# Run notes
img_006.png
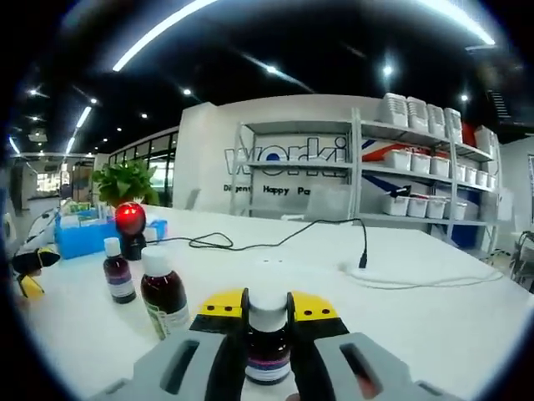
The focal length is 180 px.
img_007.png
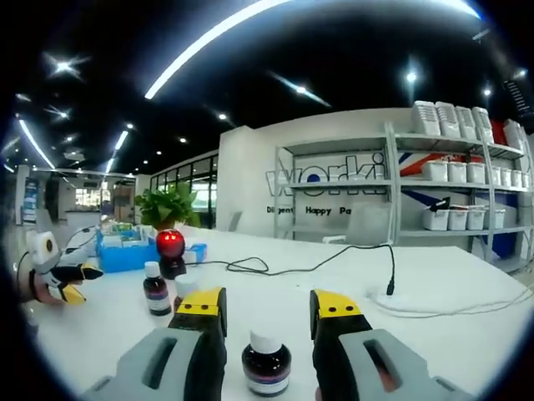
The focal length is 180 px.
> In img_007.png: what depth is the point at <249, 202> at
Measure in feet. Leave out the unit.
10.3
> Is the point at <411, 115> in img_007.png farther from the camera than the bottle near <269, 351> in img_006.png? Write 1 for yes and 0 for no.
1
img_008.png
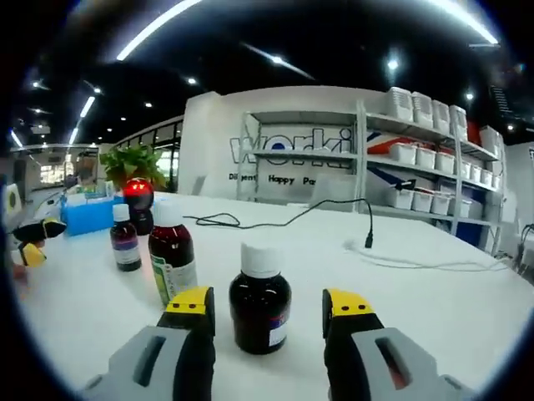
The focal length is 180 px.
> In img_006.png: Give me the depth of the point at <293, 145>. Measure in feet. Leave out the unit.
8.3
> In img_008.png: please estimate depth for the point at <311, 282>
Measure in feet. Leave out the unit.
0.8
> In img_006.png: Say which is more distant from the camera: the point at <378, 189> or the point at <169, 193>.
point at <169, 193>
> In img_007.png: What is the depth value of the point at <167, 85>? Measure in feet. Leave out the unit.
6.5
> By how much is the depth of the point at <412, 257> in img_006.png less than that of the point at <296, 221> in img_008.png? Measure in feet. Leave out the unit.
0.8
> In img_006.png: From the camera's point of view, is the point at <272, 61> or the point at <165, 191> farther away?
point at <165, 191>
